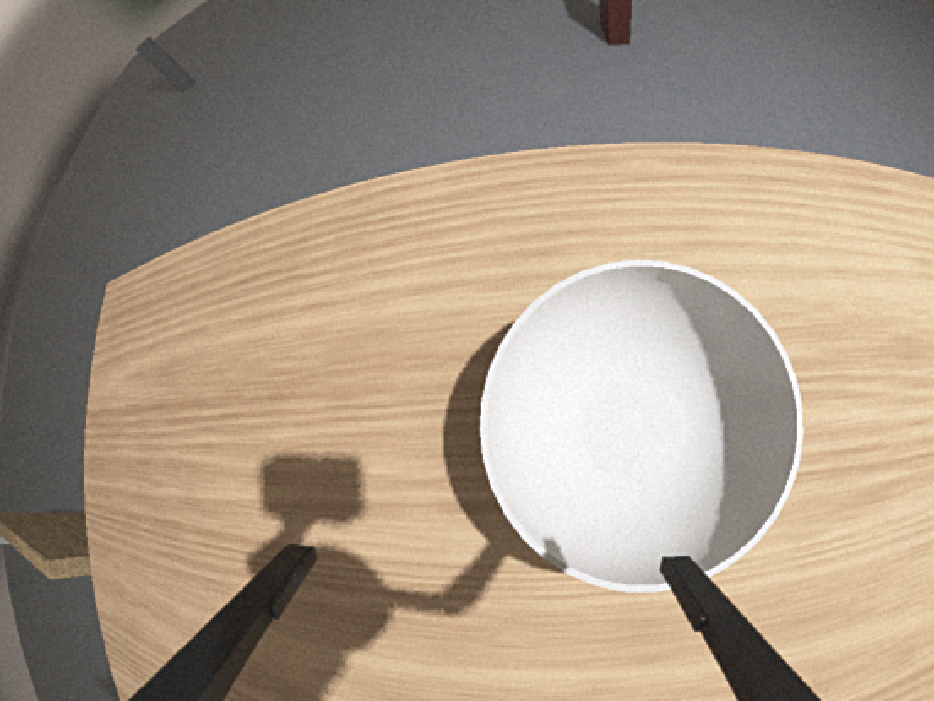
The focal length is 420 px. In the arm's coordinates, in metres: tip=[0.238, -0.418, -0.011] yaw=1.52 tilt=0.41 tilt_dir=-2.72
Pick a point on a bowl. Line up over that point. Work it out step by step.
Bowl: at (640, 424)
Going straight down, the gripper lands at: (518, 529)
Offset right in the image ≈ 0.058 m
Offset up in the image ≈ 0.049 m
Image right, in the arm's axes = (cos(yaw), sin(yaw)) = (cos(1.52), sin(1.52)) = (0.051, 0.999)
Image up, in the arm's axes = (-sin(yaw), cos(yaw)) = (-0.999, 0.051)
Move = offset right × image right + offset up × image up = 0.058 × (0.051, 0.999) + 0.049 × (-0.999, 0.051) = (-0.046, 0.060) m
Target = tip + move = (0.238, -0.418) + (-0.046, 0.060) = (0.192, -0.358) m
Length of the move = √((-0.046)² + 0.060²) = 0.076 m
Already lined up (within 0.02 m)? 0.076 ≥ 0.02, so no
